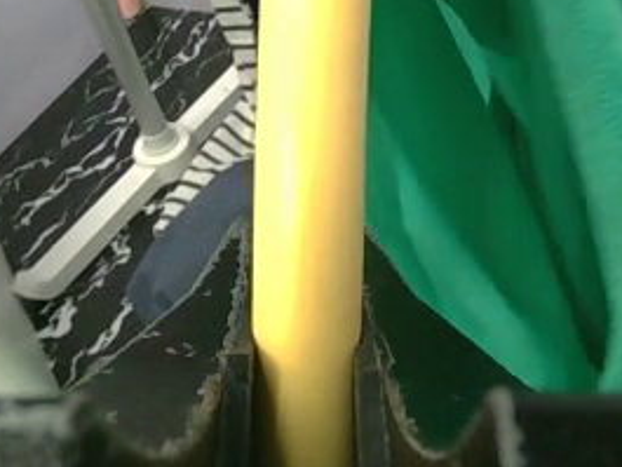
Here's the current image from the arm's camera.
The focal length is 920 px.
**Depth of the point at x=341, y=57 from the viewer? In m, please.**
The point at x=341, y=57 sits about 0.091 m away.

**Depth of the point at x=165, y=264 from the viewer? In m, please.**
The point at x=165, y=264 sits about 0.712 m away.

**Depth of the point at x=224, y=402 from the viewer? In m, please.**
The point at x=224, y=402 sits about 0.081 m away.

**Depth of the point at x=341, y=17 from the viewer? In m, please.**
The point at x=341, y=17 sits about 0.090 m away.

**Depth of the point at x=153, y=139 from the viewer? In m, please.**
The point at x=153, y=139 sits about 0.850 m away.

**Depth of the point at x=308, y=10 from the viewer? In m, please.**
The point at x=308, y=10 sits about 0.090 m away.

